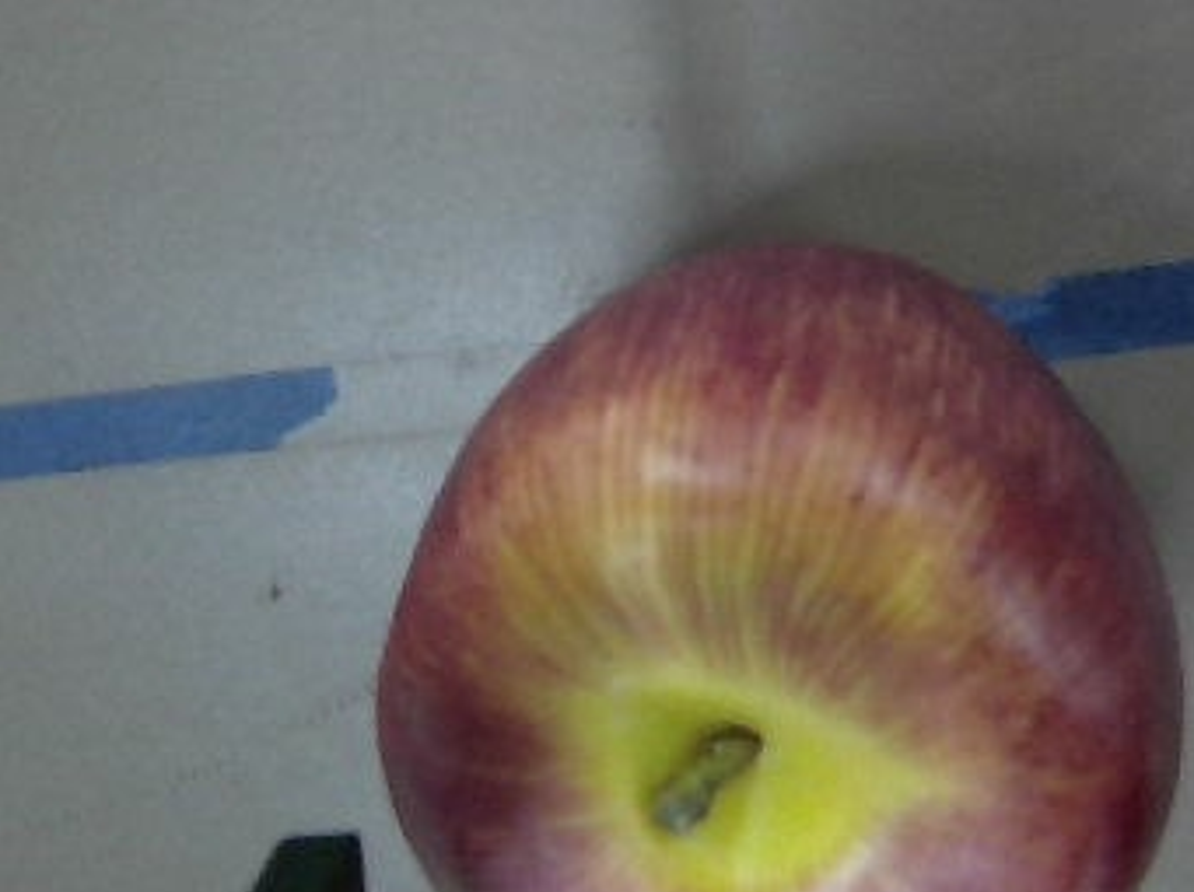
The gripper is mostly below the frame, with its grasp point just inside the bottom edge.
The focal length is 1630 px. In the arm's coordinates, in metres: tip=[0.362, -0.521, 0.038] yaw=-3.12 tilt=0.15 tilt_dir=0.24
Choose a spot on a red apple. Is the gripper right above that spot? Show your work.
Red apple: pixel (782, 687)
Going straight down, the gripper lands at: (851, 862)
Error right in the image ≈ -0.003 m
Error up in the image ≈ 0.029 m
Image right, in the arm's axes = (cos(yaw), sin(yaw)) = (cos(-3.12), sin(-3.12)) = (-1.000, -0.022)
Image up, in the arm's axes = (-sin(yaw), cos(yaw)) = (0.022, -1.000)
Move = error right × image right + error up × image up = -0.003 × (-1.000, -0.022) + 0.029 × (0.022, -1.000) = (0.004, -0.029) m
New position = tip + move = (0.362, -0.521) + (0.004, -0.029) = (0.366, -0.550) m
Length of the move = √(0.004² + (-0.029)²) = 0.029 m
Lined up (within 0.02 m)? 0.029 ≥ 0.02, so no
